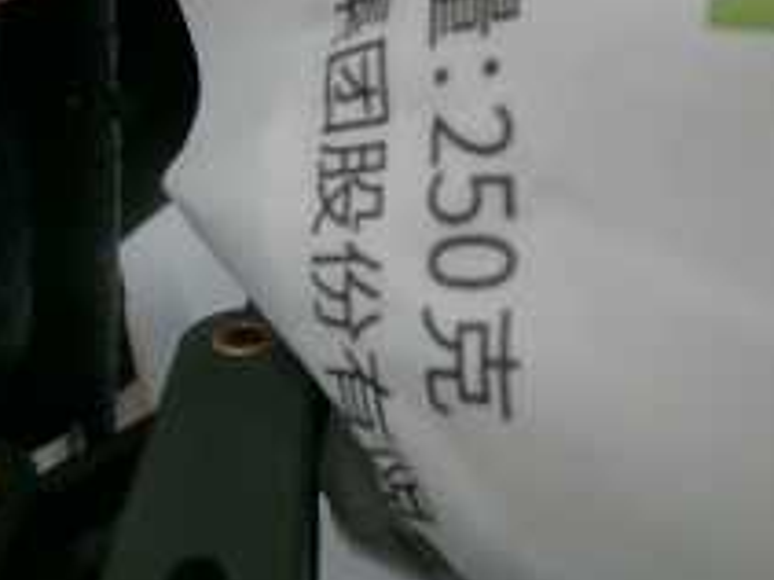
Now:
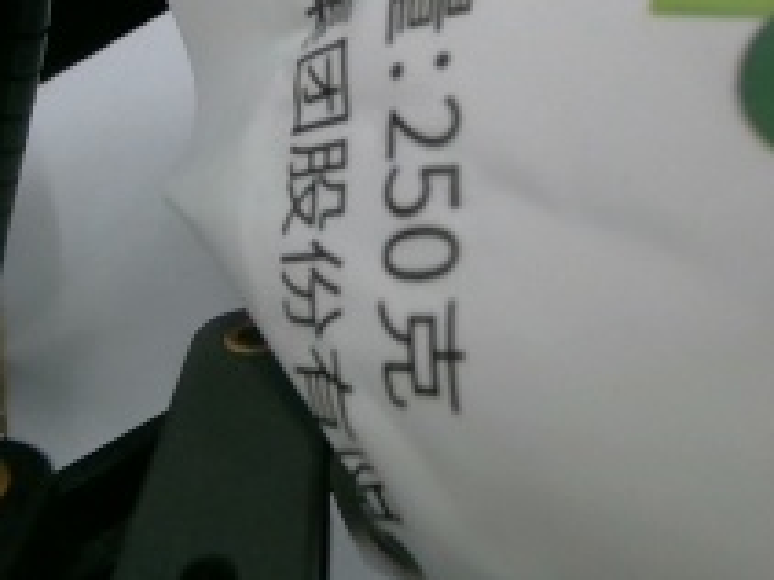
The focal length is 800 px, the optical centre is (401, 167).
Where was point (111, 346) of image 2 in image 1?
hidden
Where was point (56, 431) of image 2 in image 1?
hidden
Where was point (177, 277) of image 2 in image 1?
hidden
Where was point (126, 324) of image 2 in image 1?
hidden
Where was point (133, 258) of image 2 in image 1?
hidden
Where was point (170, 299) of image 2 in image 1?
hidden
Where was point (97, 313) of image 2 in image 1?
hidden
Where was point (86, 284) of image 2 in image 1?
hidden
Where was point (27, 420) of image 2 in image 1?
hidden
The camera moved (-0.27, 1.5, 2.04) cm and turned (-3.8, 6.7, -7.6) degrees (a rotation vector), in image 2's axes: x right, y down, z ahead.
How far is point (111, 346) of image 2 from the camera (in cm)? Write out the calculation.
In image 1: hidden, so can't triangulate
Estimated depth ≈ 23.7 cm
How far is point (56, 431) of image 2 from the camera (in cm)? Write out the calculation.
In image 1: hidden, so can't triangulate
Estimated depth ≈ 22.3 cm
